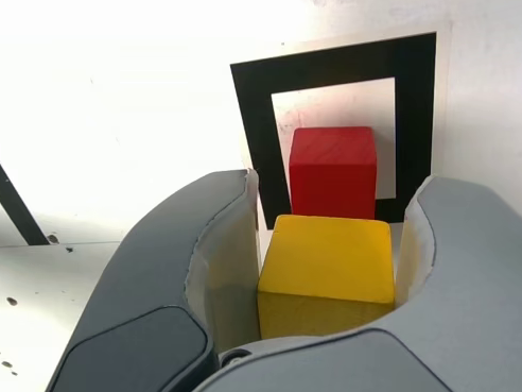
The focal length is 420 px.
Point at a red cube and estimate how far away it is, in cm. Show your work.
Position in the image: (332, 163)
Opposite edges: (290, 172), (376, 172)
Size in the image = 376 - 290 = 86 px
Real size ≈ 3.9 cm
Depth = focal length × real size / size in the image = 420 × 3.9 / 86 = 19.0 cm
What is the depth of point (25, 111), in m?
0.24
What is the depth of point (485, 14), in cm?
17.6
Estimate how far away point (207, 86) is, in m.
0.22
